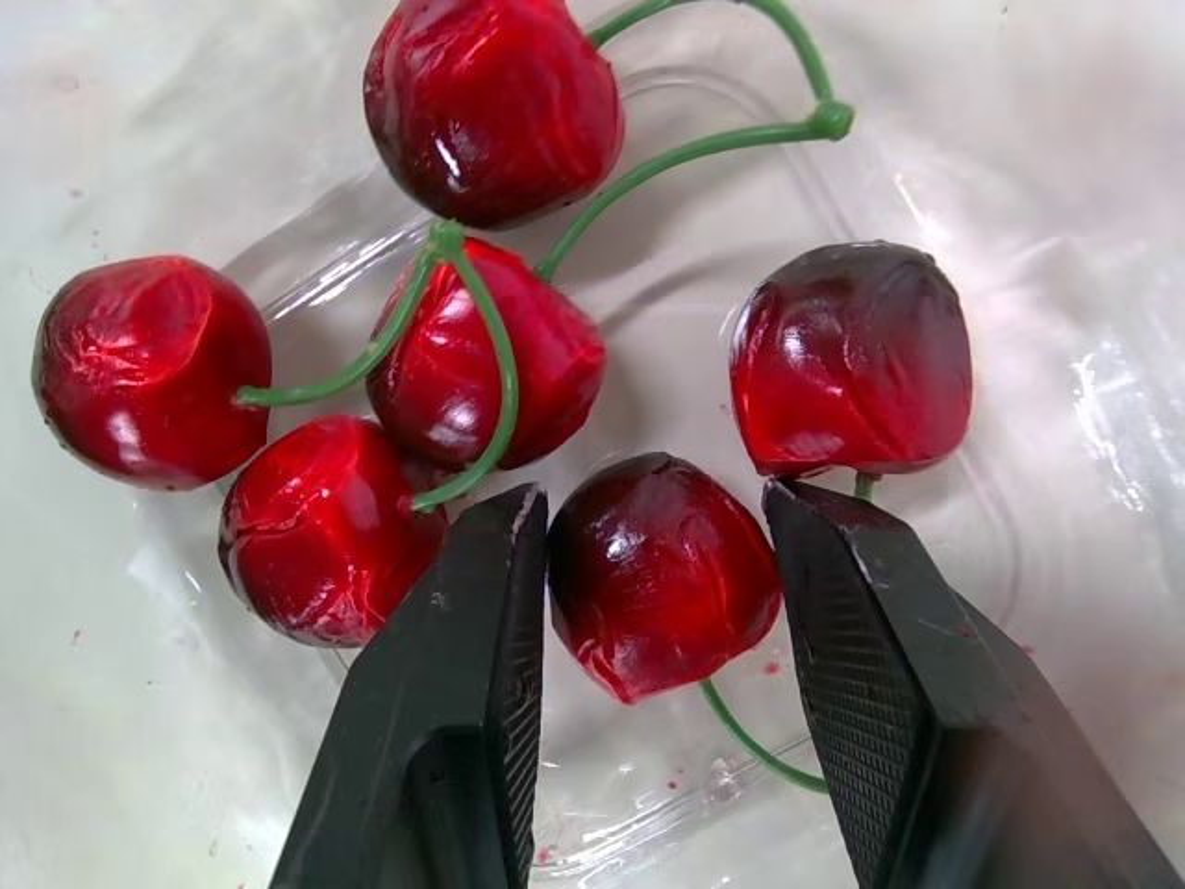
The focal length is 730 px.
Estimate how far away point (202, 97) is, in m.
0.114
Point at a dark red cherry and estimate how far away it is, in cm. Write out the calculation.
Pixel: (661, 576)
Edge pixels: (574, 656), (779, 613)
Apparent size = √((779 - 574)² + (656 - 613)²) = 209 px
Actual size ≈ 2.8 cm
Depth = focal length · actual size / apparent size = 730 · 2.8 / 209 = 9.8 cm
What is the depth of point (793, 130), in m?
0.103
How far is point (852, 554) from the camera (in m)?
0.073
